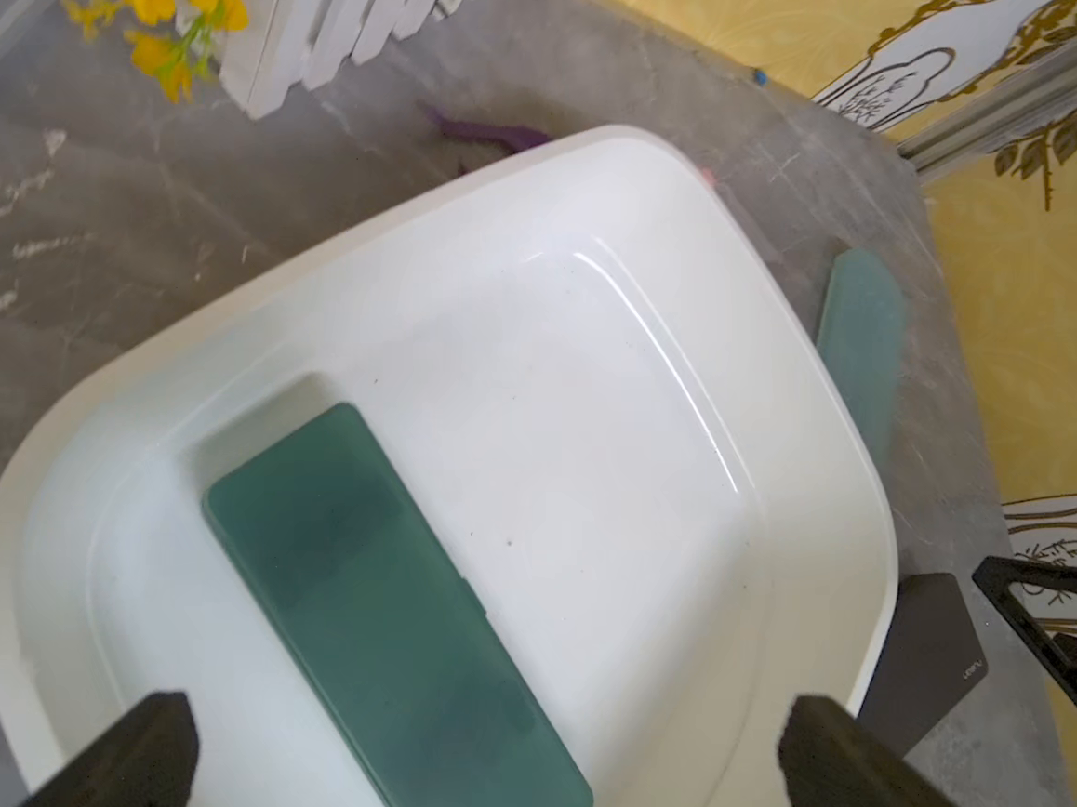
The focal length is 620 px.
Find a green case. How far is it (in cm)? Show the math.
Location: (314, 516)
Edges: (337, 726), (491, 629)
Size in the image = √((491 - 337)² + (726 - 629)²) = 182 px
True size ≈ 7.1 cm
Distance from the camera = focal length × true size / size in the image = 620 × 7.1 / 182 = 24.2 cm
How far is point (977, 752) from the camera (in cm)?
45.2
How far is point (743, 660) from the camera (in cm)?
34.0
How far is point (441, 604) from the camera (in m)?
0.262
